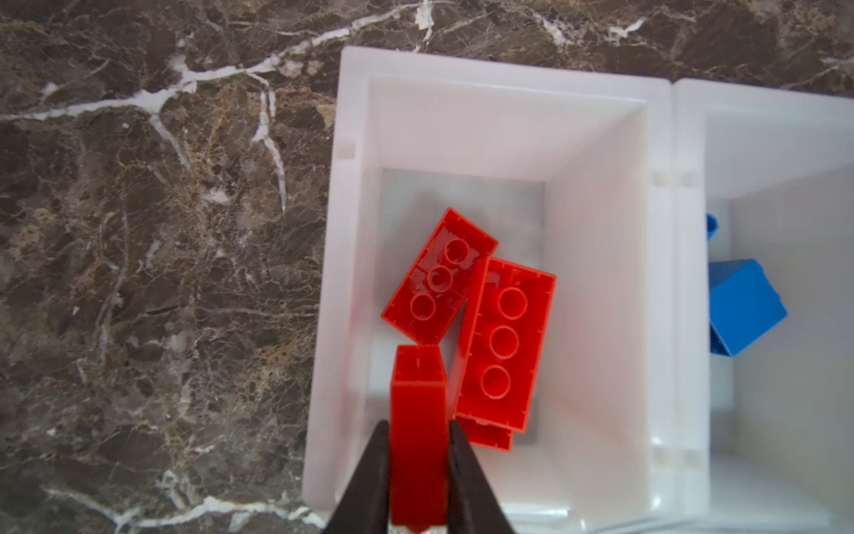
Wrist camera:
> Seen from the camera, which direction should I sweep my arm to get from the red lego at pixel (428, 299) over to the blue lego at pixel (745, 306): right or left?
Right.
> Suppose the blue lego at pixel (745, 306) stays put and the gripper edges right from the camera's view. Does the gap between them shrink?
Yes.
